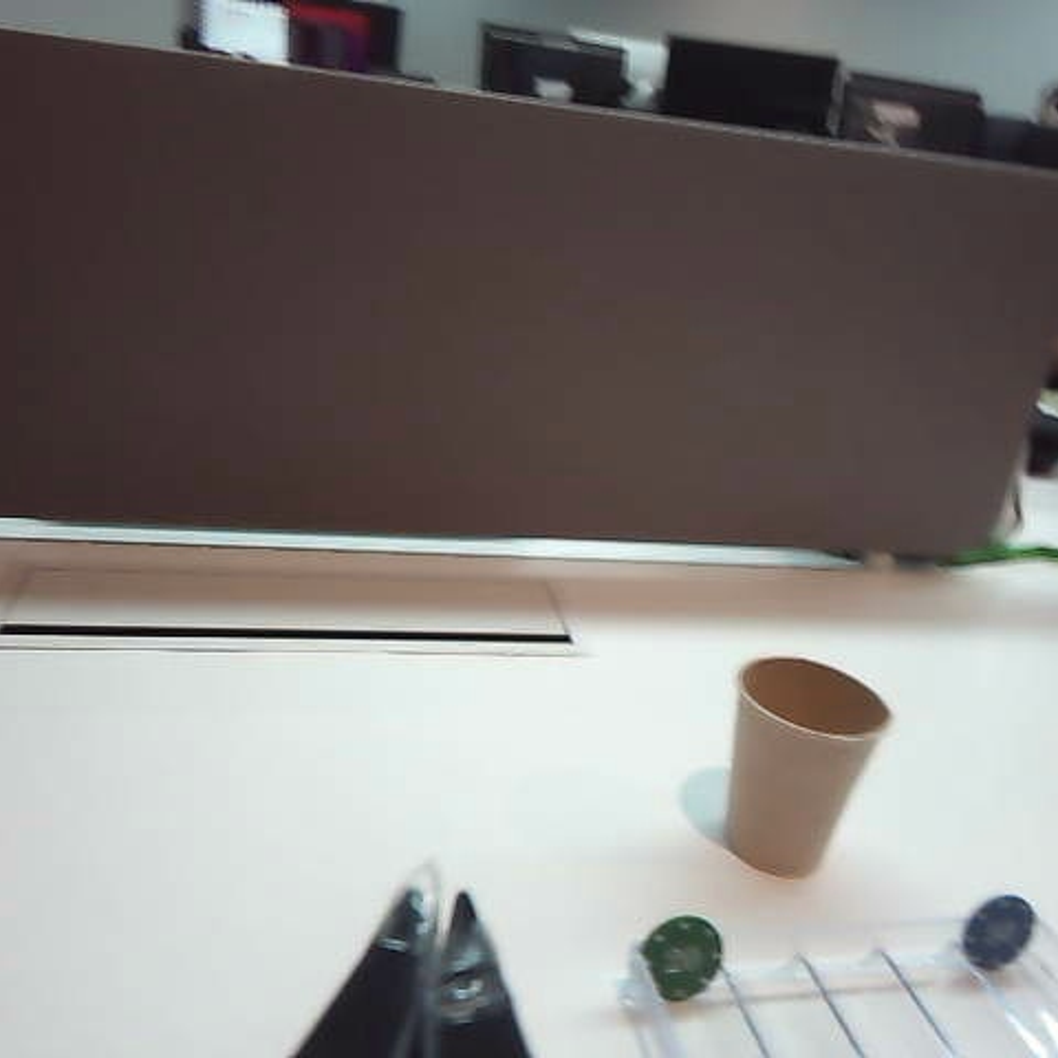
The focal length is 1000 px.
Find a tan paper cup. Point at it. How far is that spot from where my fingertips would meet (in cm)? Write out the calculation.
Where the fingertips would meet: at (432, 932), depth ≈ 9.5 cm
Tan paper cup: at (827, 710), depth ≈ 53.0 cm
Forward = object depth - fingertip depth = 53.0 - 9.5 = 43.5 cm
Right of the fingertips ≈ 16.7 cm
Down from the fingertips ≈ 5.7 cm
Straight-line distance = √(forward² + right² + down²) = √(43.5² + 16.7² + 5.7²) = 46.9 cm
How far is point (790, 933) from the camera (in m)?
0.476
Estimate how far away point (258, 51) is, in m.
3.895
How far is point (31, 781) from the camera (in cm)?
50.3
